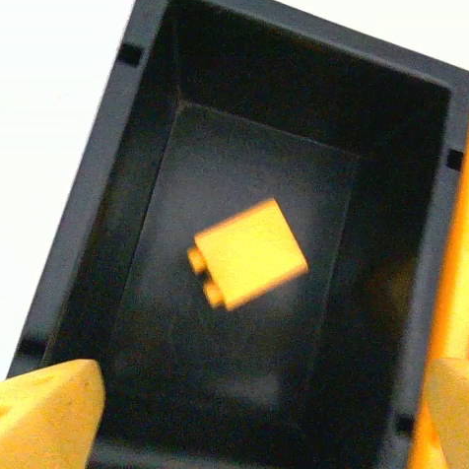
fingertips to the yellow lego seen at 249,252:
7.3 cm.
